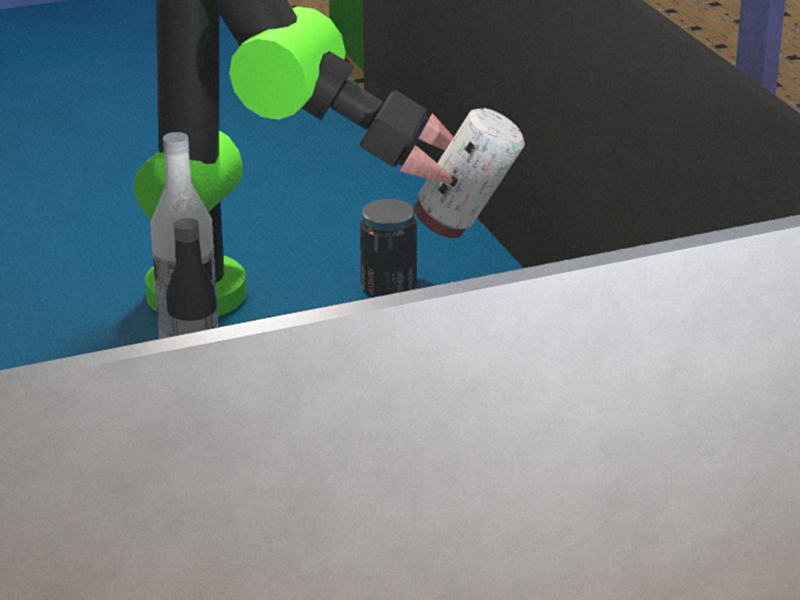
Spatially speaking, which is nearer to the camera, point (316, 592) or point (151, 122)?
point (316, 592)

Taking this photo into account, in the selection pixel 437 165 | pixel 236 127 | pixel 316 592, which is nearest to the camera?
pixel 316 592

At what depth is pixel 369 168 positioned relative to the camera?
9.647ft

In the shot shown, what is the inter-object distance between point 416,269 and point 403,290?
3.6 cm

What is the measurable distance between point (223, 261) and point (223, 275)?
2.0 centimetres

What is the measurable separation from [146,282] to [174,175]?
0.272m

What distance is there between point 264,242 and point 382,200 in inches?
9.06

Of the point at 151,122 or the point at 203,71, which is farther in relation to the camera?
the point at 151,122

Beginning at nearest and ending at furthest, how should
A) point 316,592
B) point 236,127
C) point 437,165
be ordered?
point 316,592, point 437,165, point 236,127

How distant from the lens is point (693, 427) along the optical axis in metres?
1.815

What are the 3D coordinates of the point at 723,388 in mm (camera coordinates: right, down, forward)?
(304, 83, 1806)

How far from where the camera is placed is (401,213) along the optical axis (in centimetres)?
255.2

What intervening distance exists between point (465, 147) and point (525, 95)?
2.842ft

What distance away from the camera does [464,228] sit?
2.349 m

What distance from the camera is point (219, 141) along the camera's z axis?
250.6 cm

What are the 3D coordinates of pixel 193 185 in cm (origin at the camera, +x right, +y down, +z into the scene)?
(-26.2, -14.5, 244.1)

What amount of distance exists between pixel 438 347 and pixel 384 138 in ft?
2.204

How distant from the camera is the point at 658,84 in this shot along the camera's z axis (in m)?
2.688

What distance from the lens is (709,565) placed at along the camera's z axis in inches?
75.20

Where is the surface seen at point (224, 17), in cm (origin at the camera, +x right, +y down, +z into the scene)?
(-21.1, -33.9, 230.7)

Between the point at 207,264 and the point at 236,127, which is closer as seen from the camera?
the point at 207,264

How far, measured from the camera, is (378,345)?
5.368ft

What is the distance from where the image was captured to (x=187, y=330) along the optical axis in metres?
2.321
